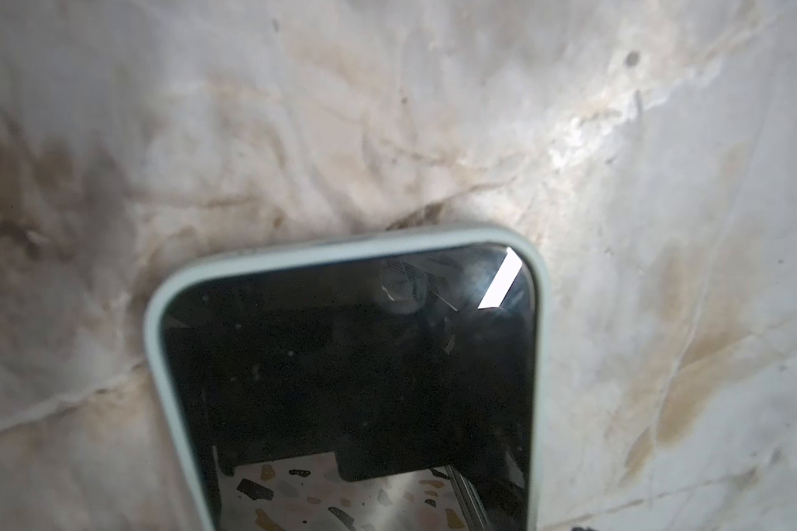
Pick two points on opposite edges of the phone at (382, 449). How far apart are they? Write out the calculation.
Physical span ≈ 7.8 cm
Edges: (176, 449), (535, 449)
Apparent span = 535 - 176 = 359 px
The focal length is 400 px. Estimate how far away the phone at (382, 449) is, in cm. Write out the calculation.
Distance from the camera = focal length * physical span / apparent span = 400 * 7.8 / 359 = 8.7 cm
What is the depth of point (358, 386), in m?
0.083
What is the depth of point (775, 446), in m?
0.107
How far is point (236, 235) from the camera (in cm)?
7.4
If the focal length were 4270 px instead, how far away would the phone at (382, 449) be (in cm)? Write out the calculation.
Distance from the camera = focal length * physical span / apparent span = 4270 * 7.8 / 359 = 92.8 cm
